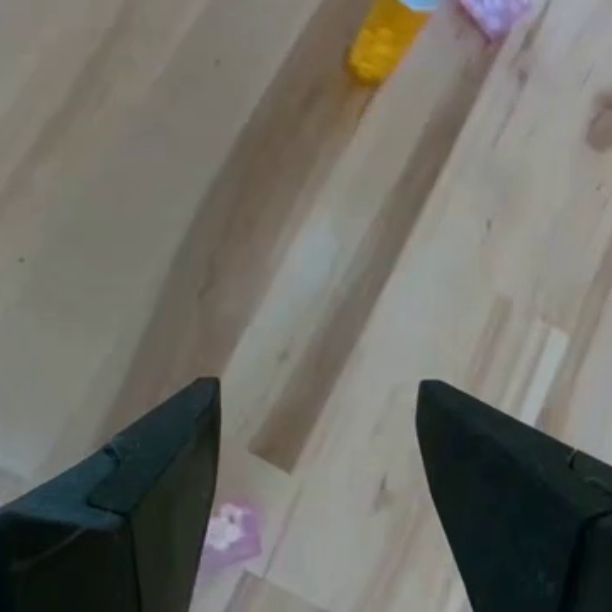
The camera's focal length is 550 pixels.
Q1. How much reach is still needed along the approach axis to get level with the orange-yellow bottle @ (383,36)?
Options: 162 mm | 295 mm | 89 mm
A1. 162 mm

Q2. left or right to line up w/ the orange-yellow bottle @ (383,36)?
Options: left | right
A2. right

